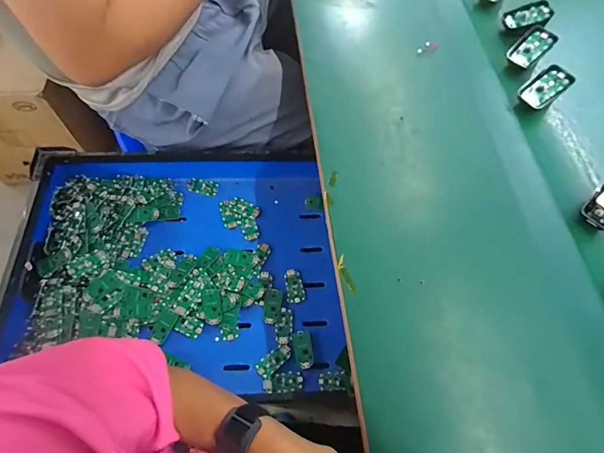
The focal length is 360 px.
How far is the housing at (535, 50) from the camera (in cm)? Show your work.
Edges: (548, 30), (513, 64)
Physical span: about 7.6 cm
Span in pixels = sqrt((548 - 513)^2 + (64 - 30)^2) = 49 px
Depth = focal length * physical span / span in pixels = 360 * 7.6 / 49 = 55.8 cm
